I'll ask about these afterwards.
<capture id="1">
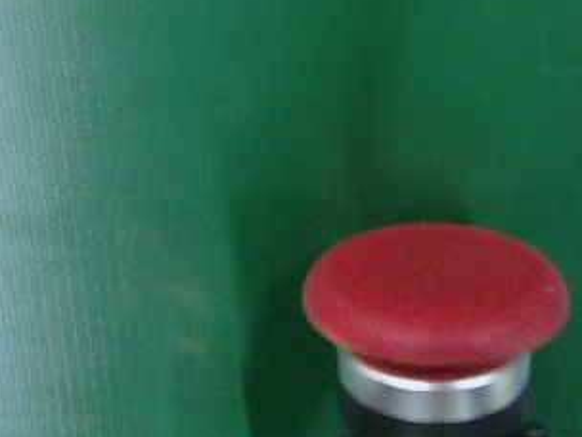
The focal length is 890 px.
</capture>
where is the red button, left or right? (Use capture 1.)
right
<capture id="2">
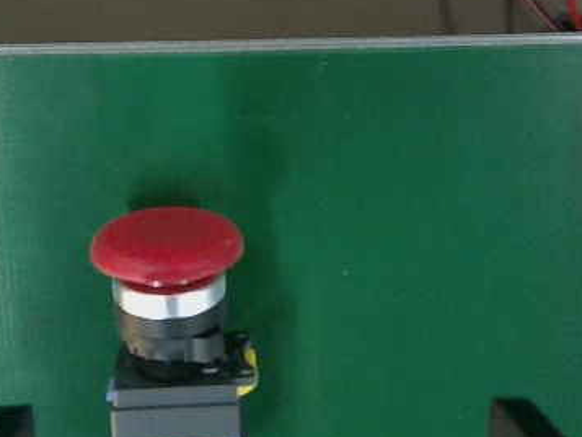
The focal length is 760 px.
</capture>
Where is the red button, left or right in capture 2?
left
